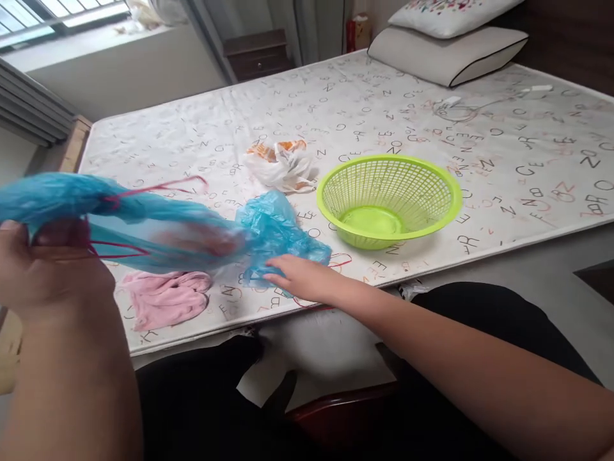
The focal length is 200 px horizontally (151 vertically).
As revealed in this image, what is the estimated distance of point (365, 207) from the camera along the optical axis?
0.602m

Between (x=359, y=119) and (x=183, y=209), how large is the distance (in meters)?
0.833

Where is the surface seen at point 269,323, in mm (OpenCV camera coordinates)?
(-153, 506, 809)

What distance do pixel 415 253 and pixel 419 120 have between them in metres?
0.701

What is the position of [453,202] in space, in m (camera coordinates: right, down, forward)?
(0.252, -0.064, 0.343)

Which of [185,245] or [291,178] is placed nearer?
[185,245]

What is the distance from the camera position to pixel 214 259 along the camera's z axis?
42.6 cm

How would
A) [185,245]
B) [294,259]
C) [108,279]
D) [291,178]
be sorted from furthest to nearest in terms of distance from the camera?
[291,178] → [185,245] → [294,259] → [108,279]

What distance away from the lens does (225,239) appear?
41.3 cm

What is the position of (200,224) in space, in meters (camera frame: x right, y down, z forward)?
(-0.210, -0.015, 0.391)

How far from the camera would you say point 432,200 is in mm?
432

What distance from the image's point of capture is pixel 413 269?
50.4 cm

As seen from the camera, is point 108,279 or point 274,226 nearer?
point 108,279

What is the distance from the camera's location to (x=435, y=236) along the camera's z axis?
537mm

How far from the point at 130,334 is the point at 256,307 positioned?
353 millimetres

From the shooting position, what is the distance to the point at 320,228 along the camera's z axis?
594 millimetres

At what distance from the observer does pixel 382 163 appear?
1.436 ft

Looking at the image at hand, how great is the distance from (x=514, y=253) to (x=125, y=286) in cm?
168.0

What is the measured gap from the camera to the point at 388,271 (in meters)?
0.509

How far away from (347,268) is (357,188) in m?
0.277

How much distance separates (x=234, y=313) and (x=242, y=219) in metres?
0.324

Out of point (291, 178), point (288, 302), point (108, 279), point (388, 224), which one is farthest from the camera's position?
point (291, 178)

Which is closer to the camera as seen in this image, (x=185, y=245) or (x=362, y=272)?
(x=185, y=245)
